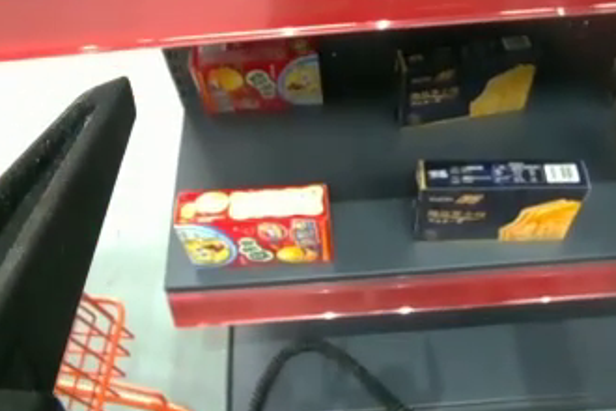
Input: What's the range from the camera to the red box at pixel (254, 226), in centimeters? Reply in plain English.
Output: Around 66.0 centimeters.
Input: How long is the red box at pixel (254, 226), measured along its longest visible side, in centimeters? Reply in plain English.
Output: About 16.6 centimeters, I think.
